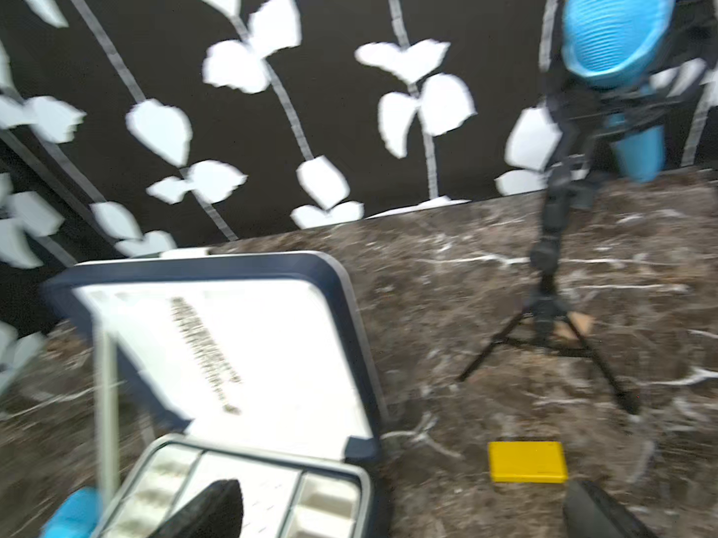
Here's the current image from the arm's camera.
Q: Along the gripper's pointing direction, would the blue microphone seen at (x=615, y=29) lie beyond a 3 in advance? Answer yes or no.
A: yes
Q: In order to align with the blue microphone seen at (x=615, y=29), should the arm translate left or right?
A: right
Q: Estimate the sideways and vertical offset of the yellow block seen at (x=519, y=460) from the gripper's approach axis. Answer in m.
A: 0.106 m right, then 0.160 m down
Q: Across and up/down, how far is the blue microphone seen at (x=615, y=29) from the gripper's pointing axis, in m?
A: 0.116 m right, then 0.131 m up
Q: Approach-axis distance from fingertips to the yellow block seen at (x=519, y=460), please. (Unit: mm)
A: 144 mm
